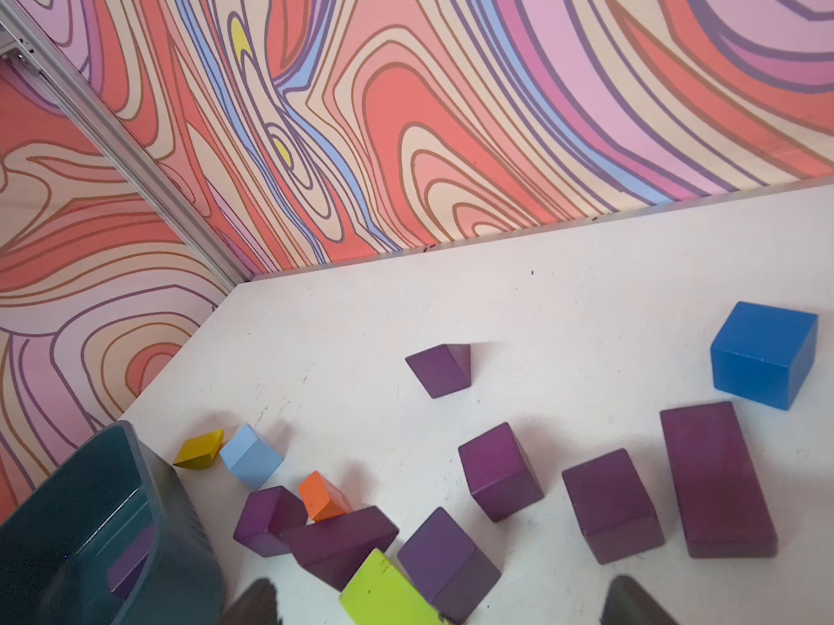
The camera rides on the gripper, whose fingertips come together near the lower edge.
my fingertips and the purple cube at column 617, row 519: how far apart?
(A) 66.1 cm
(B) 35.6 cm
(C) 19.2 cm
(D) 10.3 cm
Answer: D
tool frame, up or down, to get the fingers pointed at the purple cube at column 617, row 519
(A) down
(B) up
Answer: A
